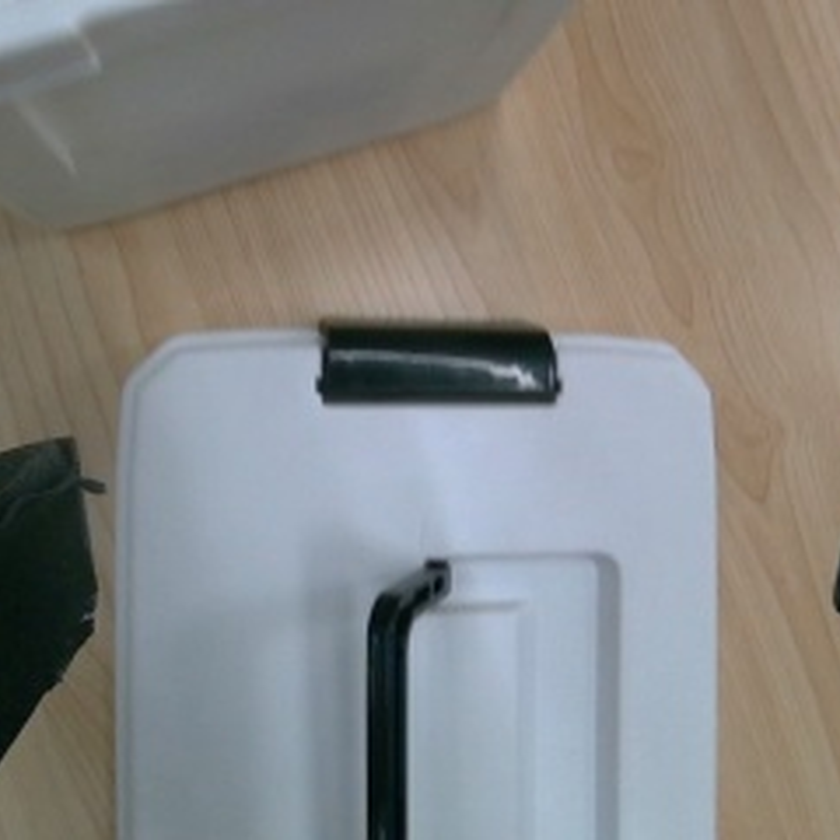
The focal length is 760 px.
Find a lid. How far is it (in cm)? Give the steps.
Position in the image: (295, 498)
Edges: (120, 586), (715, 586)
Size in the image = 715 - 120 = 595 px
Physical size ≈ 17.9 cm
Distance from the camera = focal length · physical size / size in the image = 760 · 17.9 / 595 = 22.9 cm
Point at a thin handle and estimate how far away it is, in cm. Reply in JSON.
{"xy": [421, 589], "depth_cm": 20.0}
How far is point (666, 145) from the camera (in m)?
0.258
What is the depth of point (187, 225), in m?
0.233
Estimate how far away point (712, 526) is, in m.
0.240
